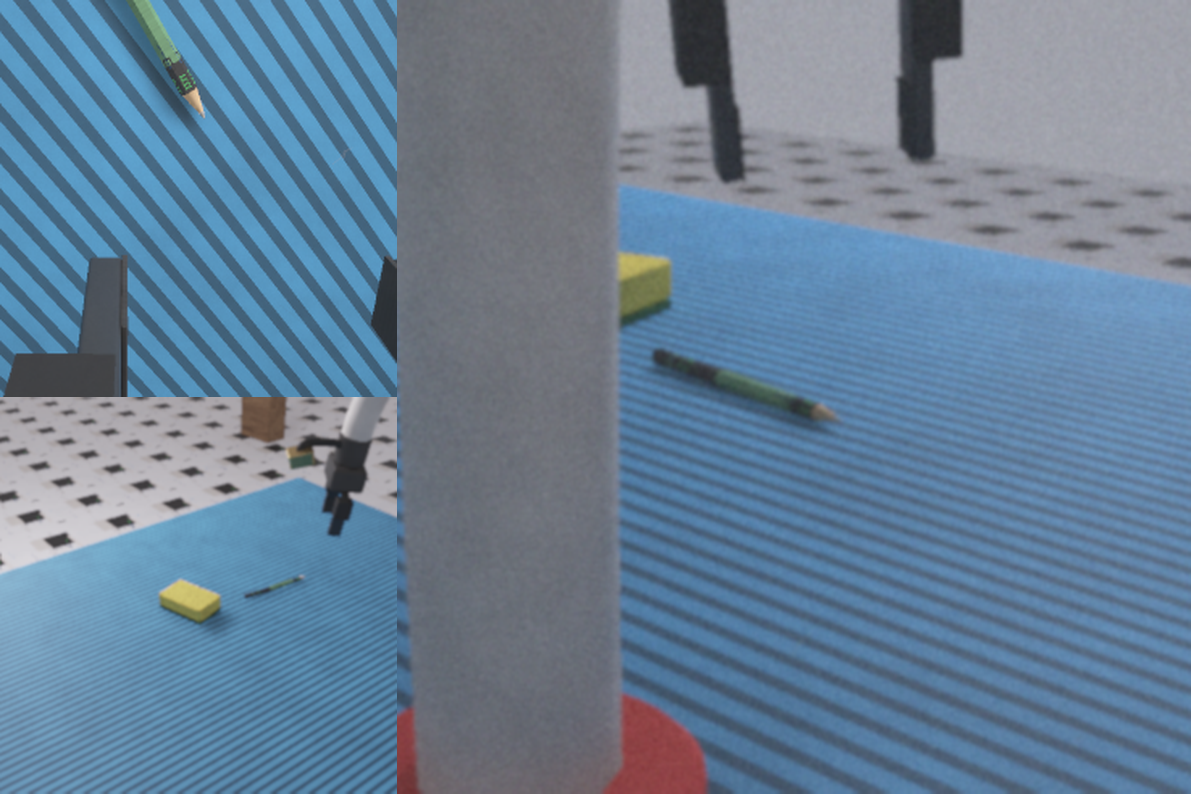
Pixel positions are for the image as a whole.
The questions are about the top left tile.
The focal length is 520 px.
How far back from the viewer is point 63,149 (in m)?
0.242

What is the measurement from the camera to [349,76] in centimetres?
26.8

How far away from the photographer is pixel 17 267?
253 mm

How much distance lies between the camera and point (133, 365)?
0.284 m

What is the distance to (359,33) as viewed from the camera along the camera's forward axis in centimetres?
26.3

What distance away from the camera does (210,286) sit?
0.282 metres

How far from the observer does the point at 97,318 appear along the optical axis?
0.362ft
